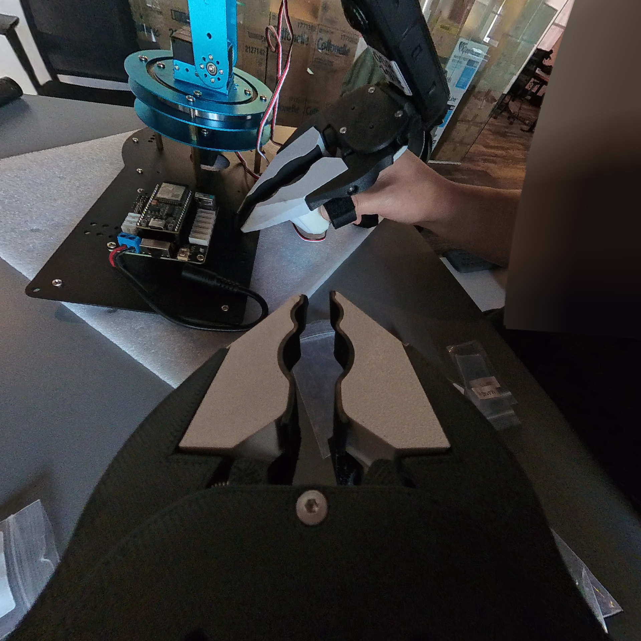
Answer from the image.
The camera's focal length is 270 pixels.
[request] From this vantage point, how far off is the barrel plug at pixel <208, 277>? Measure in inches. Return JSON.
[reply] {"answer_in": 7.5}
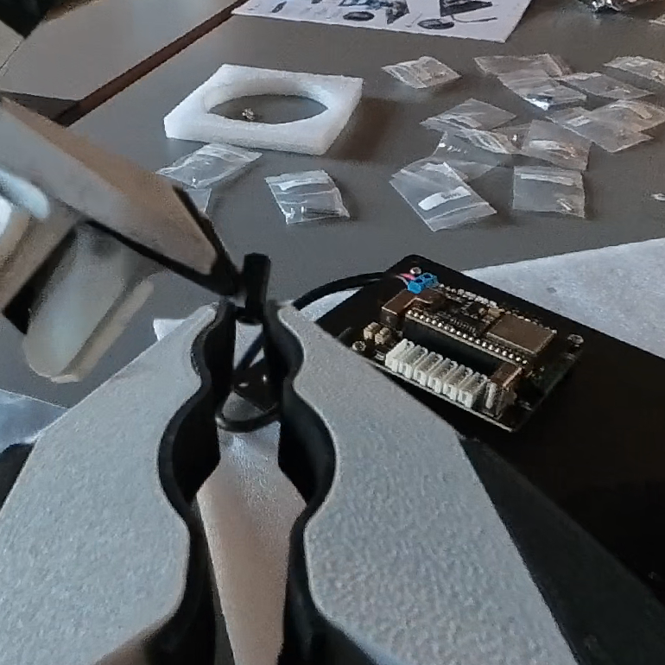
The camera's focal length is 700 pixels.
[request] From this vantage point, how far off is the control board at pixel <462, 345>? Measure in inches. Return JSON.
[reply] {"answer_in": 10.2}
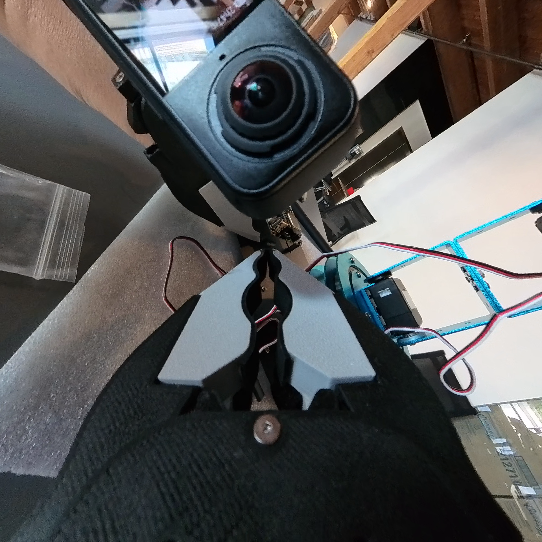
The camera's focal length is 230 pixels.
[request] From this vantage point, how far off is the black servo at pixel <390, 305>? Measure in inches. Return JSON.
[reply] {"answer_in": 6.7}
